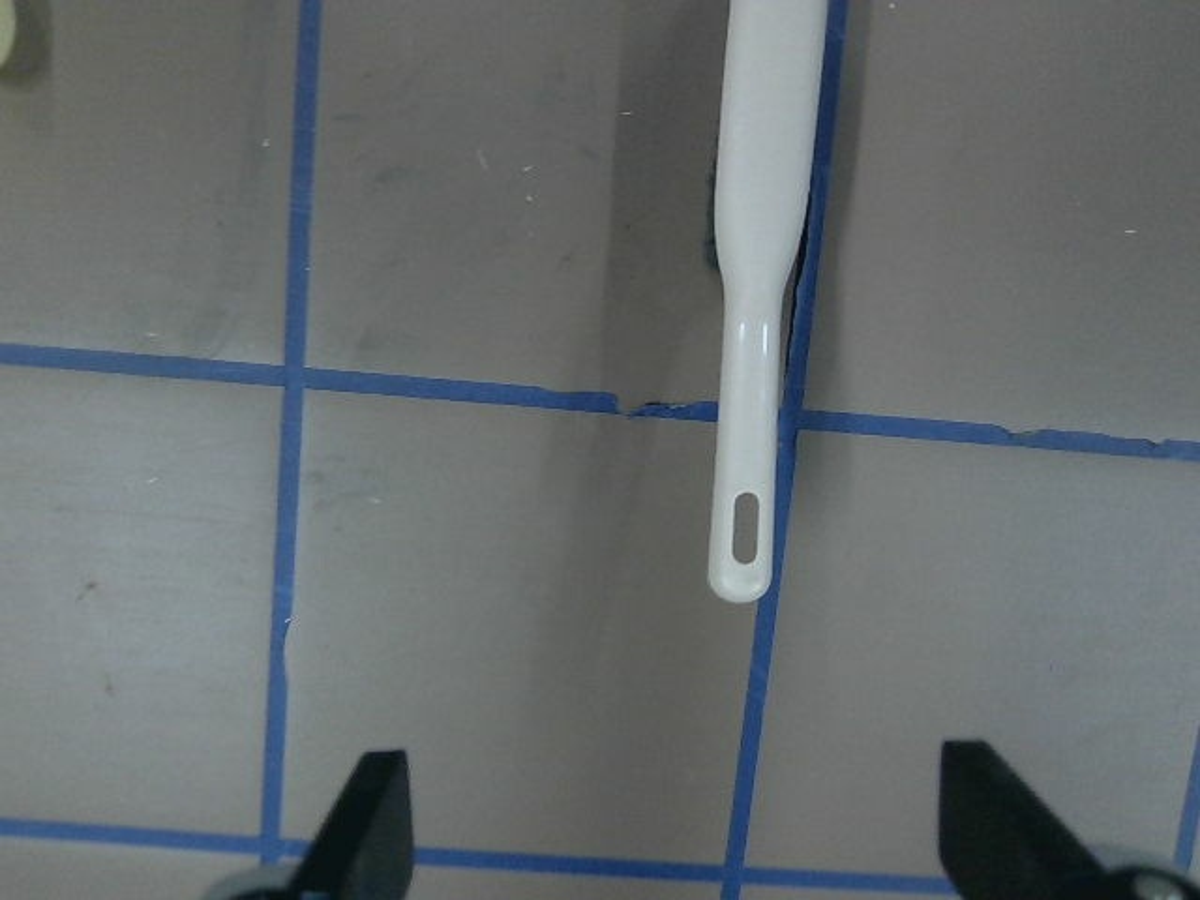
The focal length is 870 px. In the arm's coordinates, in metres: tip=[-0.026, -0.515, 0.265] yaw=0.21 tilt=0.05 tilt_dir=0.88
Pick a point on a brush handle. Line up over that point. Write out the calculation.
Brush handle: pixel (777, 36)
Spot straight below the gripper: (611, 532)
Error right in the image ≈ 0.068 m
Error up in the image ≈ 0.207 m
Image right, in the arm's axes = (cos(yaw), sin(yaw)) = (cos(0.21), sin(0.21)) = (0.978, 0.208)
Image up, in the arm's axes = (-sin(yaw), cos(yaw)) = (-0.208, 0.978)
Move = error right × image right + error up × image up = 0.068 × (0.978, 0.208) + 0.207 × (-0.208, 0.978) = (0.023, 0.217) m
Target = tip + move = (-0.026, -0.515) + (0.023, 0.217) = (-0.003, -0.298) m
Length of the move = √(0.023² + 0.217²) = 0.218 m
Lined up before moving (within 0.02 m)? 0.218 ≥ 0.02, so no
